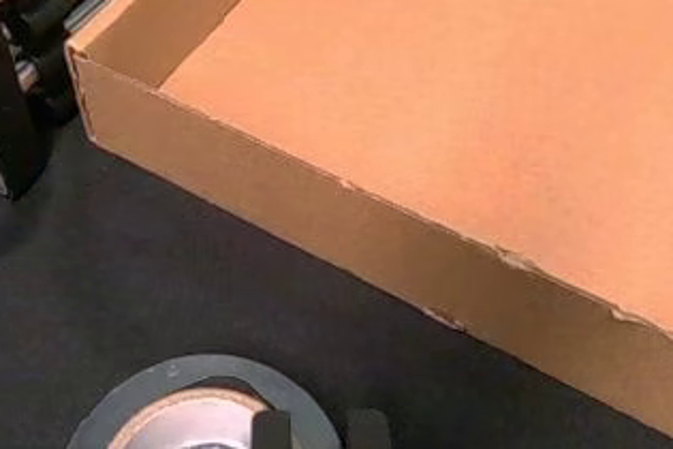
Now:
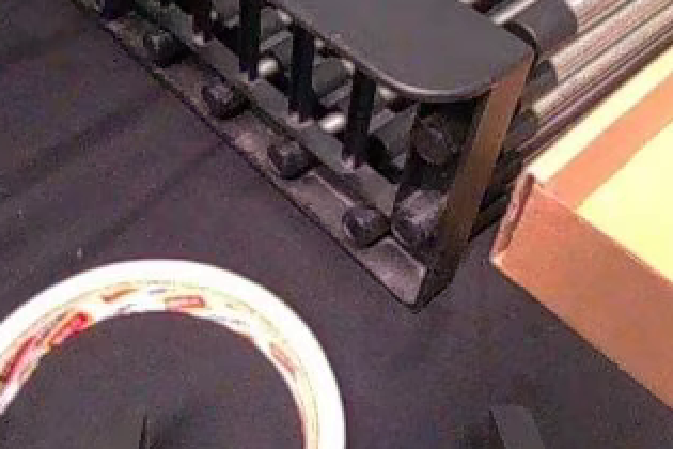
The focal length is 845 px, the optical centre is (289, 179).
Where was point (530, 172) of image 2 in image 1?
[69, 44]
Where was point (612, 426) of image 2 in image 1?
[197, 252]
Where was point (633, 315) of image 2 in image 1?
[186, 149]
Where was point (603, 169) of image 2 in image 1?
[179, 35]
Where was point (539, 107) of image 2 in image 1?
out of view
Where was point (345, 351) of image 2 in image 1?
out of view
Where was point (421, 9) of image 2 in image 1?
out of view
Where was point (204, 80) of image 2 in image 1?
out of view
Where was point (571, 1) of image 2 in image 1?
out of view
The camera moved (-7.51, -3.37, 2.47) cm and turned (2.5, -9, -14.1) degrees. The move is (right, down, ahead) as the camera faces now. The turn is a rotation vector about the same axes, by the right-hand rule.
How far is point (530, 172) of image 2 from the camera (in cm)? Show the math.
In image 1: (69, 44)
Lens distortion: small
Without the rotation = (69, 44) rotated by (-2.5, 9, 14.1) degrees = (239, 52)
Parallax in x = 239 - 530 = -291 px
Pixels from centre = 239 - 289 = -50 px
Depth = (focal length * move right - pixels from centre * move ahead) / parallax = (845 * (-7.51) - (-50) * 2.47) / (-291) = (-6345.95 - (-123.5)) / (-291) = -6222.45 / (-291) = 21.4 cm
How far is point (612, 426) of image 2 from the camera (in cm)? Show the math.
In image 1: (197, 252)
Lens distortion: small
Without the rotation = (197, 252) rotated by (-2.5, 9, 14.1) degrees = (309, 280)
Parallax in x = 309 - 612 = -303 px
Pixels from centre = 309 - 289 = 20 px
Depth = (focal length * move right - pixels from centre * move ahead) / parallax = (845 * (-7.51) - 20 * 2.47) / (-303) = (-6345.95 - 49.4) / (-303) = -6395.35 / (-303) = 21.1 cm
